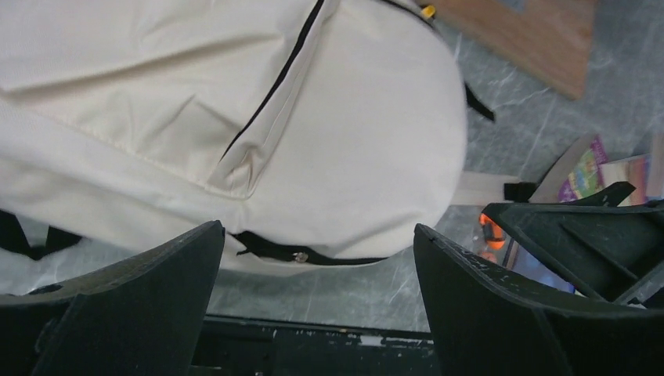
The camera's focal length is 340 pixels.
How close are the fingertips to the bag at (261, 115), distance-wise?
12.7 centimeters
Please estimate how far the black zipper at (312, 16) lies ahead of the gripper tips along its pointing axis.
20.4 centimeters
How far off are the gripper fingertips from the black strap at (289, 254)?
13.1 centimeters
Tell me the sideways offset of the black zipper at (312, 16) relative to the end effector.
left 1.2 centimeters
